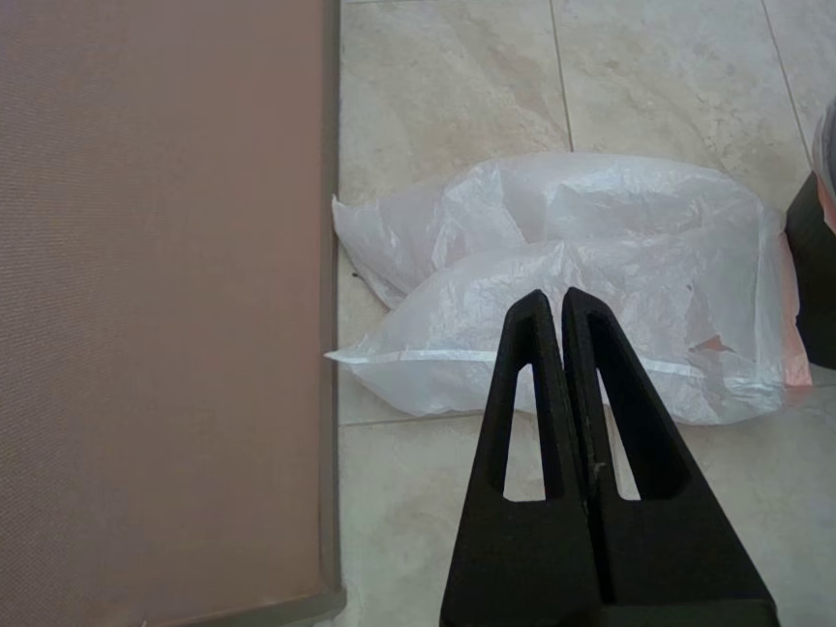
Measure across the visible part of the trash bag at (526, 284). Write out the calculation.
Physical size ~ 45.5 cm
Endpoints: (365, 280), (796, 293)
Size in pixels = sqrt((796 - 365)**2 + (293 - 280)**2) = 431 px
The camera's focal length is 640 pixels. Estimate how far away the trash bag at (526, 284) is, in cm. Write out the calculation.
Distance from the camera = focal length * physical size / size in pixels = 640 * 45.5 / 431 = 67.6 cm
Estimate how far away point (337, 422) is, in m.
0.688
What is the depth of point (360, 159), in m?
0.831
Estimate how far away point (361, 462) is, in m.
0.679
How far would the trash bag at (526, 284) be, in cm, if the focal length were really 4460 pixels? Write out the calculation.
Distance from the camera = focal length * physical size / size in pixels = 4460 * 45.5 / 431 = 470.8 cm
